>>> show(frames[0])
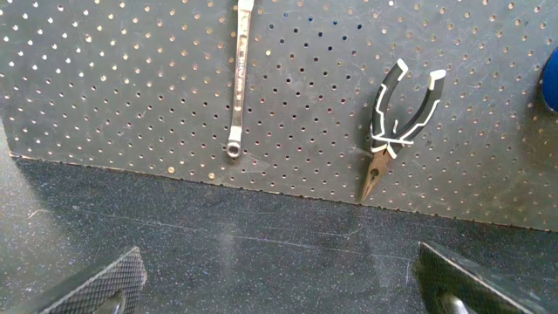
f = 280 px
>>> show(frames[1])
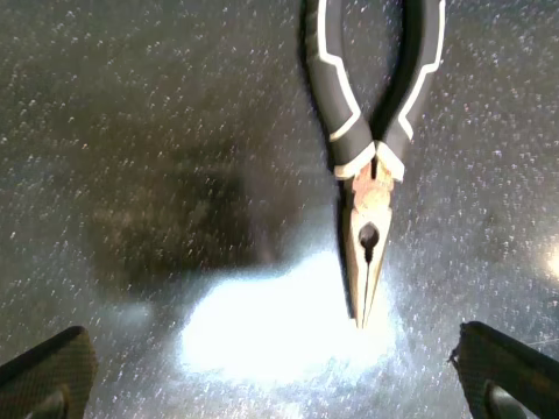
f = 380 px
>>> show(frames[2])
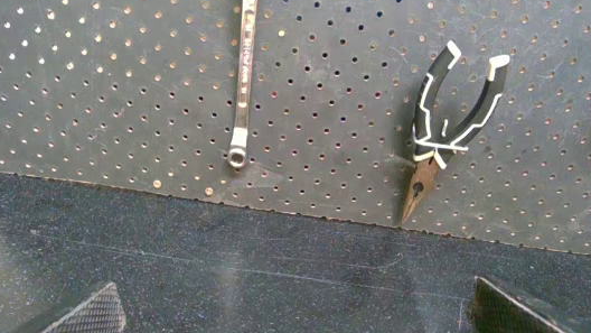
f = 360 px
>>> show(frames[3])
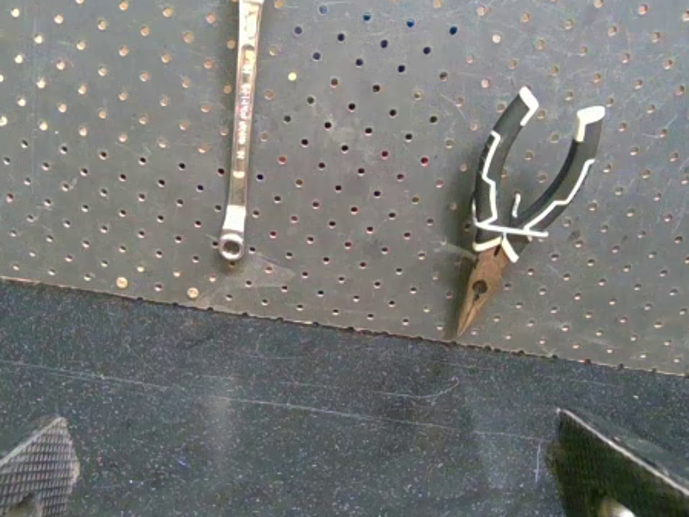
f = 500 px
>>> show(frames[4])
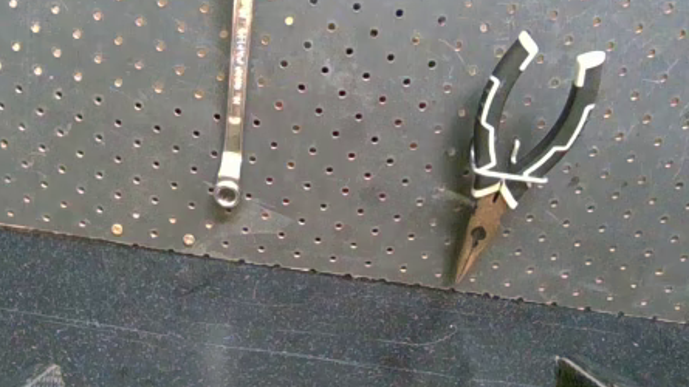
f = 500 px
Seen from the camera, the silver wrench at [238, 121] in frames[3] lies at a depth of 30.4 centimeters.
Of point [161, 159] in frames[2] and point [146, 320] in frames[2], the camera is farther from point [161, 159] in frames[2].
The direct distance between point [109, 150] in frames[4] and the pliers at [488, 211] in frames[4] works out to 25.4 centimeters.
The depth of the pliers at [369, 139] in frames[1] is 15.6 centimeters.
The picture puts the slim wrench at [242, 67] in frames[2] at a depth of 30.7 centimeters.
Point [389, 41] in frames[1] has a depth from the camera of 16.6 centimeters.
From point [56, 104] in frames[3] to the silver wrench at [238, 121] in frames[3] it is 12.0 centimeters.
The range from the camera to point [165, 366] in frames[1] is 15.9 centimeters.
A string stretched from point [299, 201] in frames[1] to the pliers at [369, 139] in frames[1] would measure 3.9 centimeters.
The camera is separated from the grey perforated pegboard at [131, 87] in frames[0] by 32.5 centimeters.
